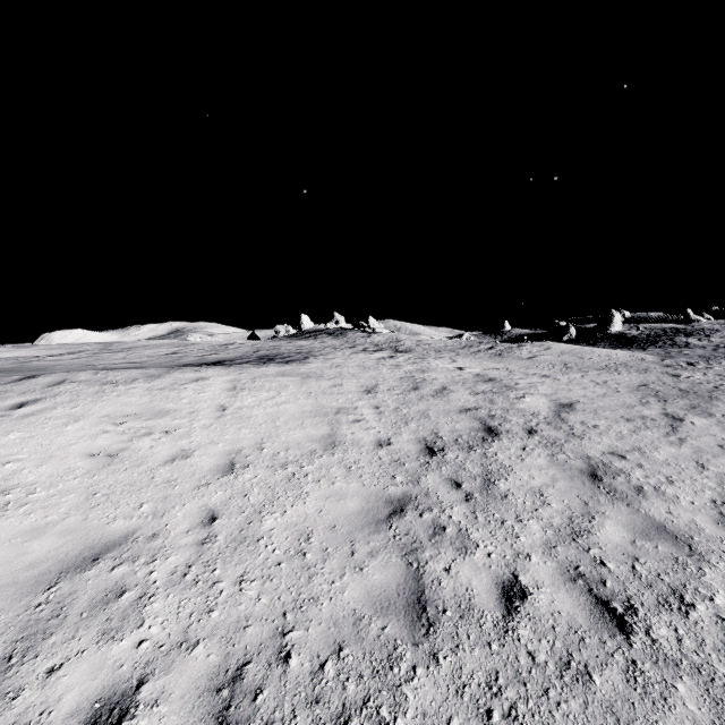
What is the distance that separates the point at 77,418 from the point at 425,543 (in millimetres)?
7513

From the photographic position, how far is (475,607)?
13.4ft

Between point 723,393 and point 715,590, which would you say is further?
point 723,393

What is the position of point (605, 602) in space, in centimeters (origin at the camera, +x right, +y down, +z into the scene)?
(282, 278, 420)

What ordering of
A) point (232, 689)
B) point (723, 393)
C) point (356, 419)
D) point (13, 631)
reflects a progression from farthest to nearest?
point (723, 393) → point (356, 419) → point (13, 631) → point (232, 689)

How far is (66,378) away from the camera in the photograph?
9398 mm

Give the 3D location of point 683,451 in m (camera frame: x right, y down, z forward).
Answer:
(7.23, 2.00, 8.16)

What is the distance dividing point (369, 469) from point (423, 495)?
1.19 m

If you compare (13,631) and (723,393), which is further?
(723,393)

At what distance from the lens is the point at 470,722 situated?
119 inches

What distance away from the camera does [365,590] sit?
168 inches

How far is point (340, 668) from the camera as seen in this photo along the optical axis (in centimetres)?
341

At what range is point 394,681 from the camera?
331 centimetres

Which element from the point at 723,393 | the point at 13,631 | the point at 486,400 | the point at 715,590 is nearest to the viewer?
the point at 13,631

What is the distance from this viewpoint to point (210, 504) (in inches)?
220

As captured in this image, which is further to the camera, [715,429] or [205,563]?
[715,429]

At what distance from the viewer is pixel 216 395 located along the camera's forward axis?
32.2 feet

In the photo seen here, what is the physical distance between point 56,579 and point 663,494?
9139mm

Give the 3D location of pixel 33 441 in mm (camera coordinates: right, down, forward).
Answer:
(-6106, 1461, 6727)

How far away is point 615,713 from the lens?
10.2 feet

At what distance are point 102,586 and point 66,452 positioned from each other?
3541mm

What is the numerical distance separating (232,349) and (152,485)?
2077 cm

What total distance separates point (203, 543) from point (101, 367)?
15012 millimetres
